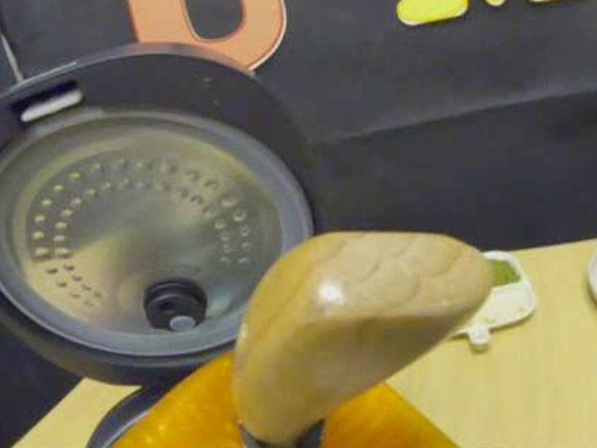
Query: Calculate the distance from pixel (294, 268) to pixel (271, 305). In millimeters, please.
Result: 10 mm
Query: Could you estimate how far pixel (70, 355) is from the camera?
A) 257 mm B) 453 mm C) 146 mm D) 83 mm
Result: A
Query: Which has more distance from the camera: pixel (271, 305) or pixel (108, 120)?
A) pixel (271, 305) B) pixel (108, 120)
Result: B
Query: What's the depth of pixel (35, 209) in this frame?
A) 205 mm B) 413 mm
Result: A
